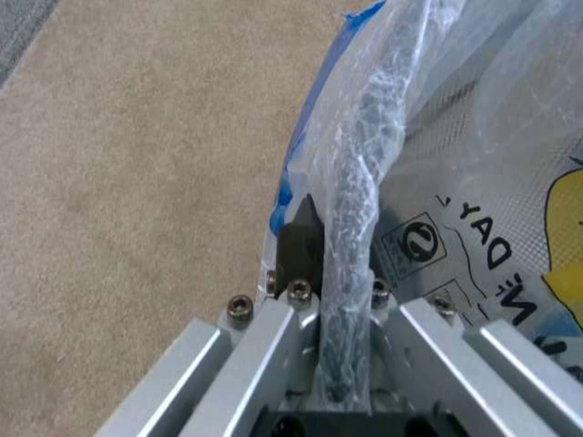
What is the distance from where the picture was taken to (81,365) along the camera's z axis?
0.35m

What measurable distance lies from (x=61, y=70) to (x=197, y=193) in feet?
0.94

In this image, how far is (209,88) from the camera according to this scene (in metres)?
0.47

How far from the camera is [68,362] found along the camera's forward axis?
1.139ft

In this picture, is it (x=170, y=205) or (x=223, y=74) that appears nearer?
(x=170, y=205)

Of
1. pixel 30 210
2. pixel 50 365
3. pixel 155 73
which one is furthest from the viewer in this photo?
pixel 155 73

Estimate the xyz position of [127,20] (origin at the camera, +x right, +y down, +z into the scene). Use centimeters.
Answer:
(-28.0, -25.7, 50.1)

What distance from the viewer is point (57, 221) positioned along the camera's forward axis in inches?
15.56

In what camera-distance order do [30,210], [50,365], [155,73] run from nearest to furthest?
[50,365] → [30,210] → [155,73]

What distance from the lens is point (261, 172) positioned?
434 millimetres

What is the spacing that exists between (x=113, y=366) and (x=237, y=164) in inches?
9.81

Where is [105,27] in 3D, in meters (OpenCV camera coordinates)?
(-0.315, -0.246, 0.497)

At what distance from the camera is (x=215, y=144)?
1.441 ft

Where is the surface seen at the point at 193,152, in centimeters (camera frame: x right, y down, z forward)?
(-14.3, -7.4, 43.2)

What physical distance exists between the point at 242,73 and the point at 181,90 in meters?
0.10

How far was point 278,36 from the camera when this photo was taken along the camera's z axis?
511 mm

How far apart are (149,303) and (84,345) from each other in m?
0.08

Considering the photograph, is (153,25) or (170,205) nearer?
(170,205)

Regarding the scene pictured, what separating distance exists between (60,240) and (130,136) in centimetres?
13.9

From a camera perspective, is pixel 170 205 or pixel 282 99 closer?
pixel 170 205

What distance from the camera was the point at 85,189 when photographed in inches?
16.08

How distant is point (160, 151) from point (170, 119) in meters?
0.04

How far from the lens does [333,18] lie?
54.5 cm
